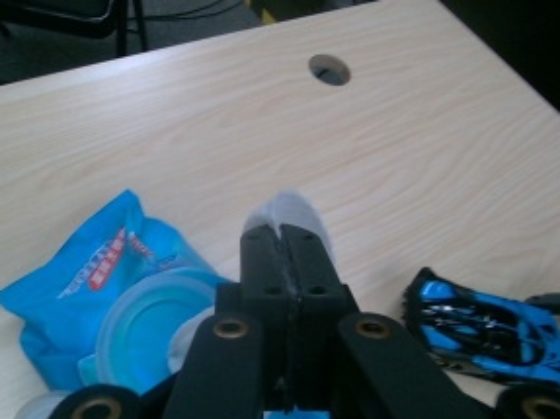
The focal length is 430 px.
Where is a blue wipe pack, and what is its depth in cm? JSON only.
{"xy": [108, 246], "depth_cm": 27.8}
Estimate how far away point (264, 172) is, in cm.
37.6
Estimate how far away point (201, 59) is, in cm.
42.7
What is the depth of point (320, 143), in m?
0.406
